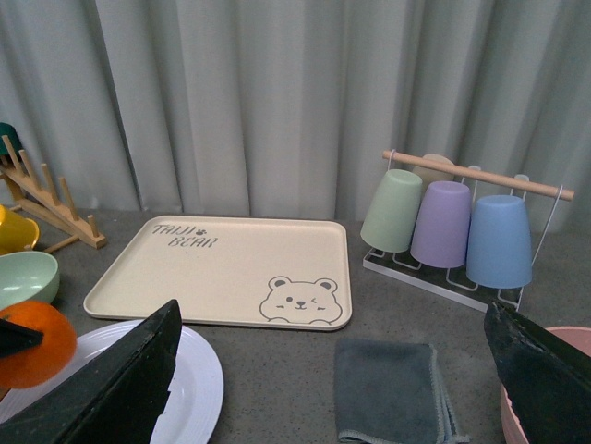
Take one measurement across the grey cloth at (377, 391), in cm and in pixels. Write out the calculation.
Real span ~ 12.1 cm
Edges: (334, 391), (445, 391)
Span in the image = 445 - 334 = 111 px
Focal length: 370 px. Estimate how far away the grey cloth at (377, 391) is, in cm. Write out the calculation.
Distance = focal length * real span / span in the image = 370 * 12.1 / 111 = 40.3 cm
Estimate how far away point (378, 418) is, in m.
0.37
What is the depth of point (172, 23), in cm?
59.0
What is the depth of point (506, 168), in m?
0.67
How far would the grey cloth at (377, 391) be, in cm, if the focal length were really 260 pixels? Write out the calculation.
Distance = focal length * real span / span in the image = 260 * 12.1 / 111 = 28.3 cm
